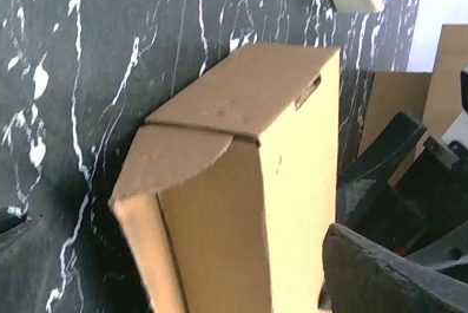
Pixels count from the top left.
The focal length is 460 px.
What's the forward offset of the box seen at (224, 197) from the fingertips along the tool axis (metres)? 0.027m ahead.
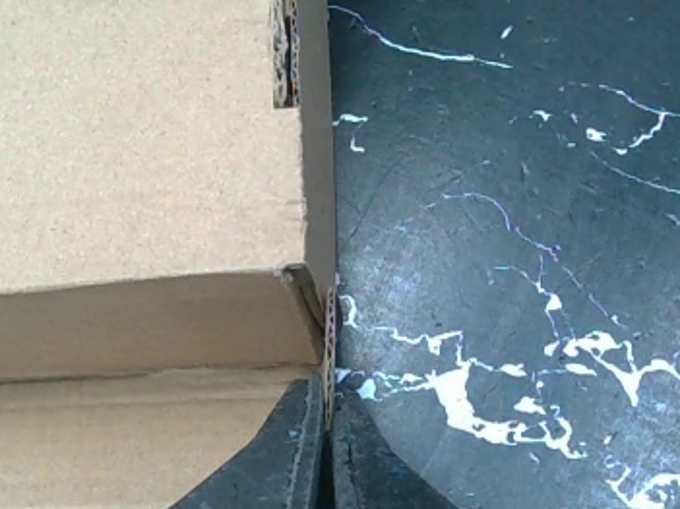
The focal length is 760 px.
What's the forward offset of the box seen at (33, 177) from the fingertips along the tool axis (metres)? 0.023m ahead.
